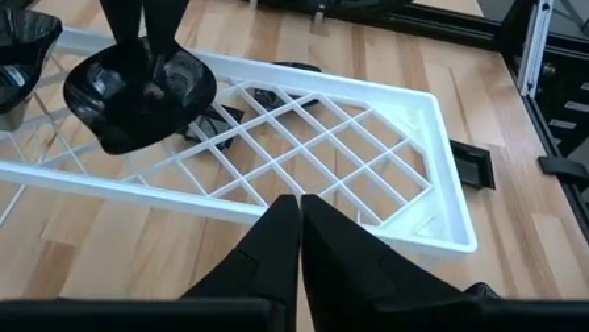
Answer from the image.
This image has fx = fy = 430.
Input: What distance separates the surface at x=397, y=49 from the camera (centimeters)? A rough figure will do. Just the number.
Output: 66
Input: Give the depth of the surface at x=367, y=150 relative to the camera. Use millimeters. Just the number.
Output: 504
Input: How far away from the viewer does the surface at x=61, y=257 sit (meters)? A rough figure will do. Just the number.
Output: 0.35
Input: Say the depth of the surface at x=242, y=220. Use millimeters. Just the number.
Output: 250
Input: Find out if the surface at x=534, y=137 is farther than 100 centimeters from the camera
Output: No.
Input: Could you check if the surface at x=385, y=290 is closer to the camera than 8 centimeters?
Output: Yes.
